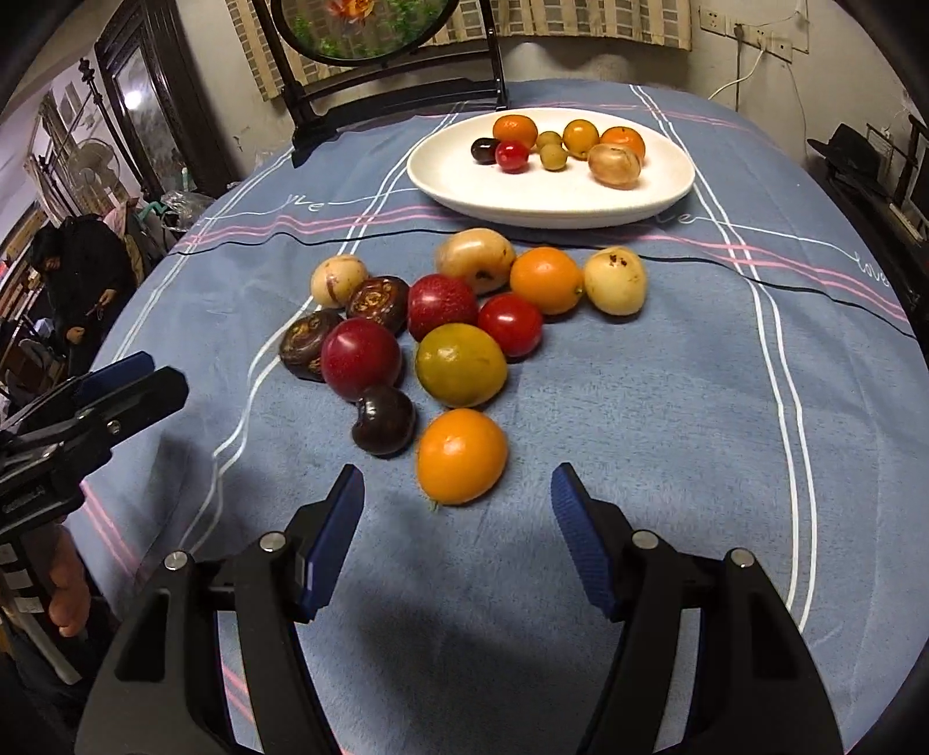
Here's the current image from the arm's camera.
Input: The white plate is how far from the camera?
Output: 256 mm.
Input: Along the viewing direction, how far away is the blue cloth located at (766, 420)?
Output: 129 mm.
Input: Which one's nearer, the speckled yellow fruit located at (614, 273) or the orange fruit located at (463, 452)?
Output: The orange fruit.
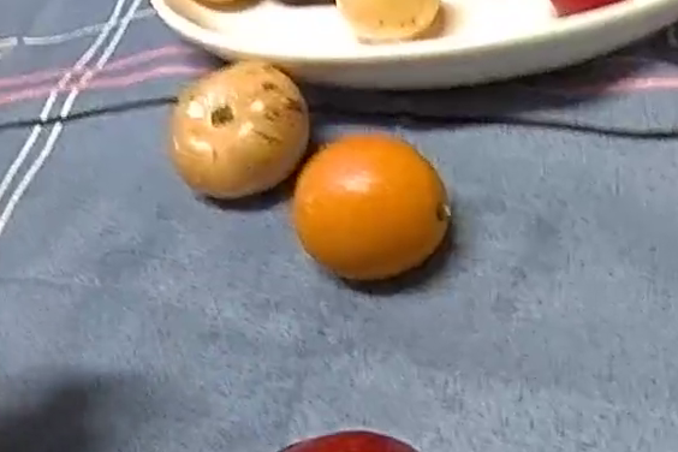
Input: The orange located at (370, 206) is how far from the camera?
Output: 178 mm.
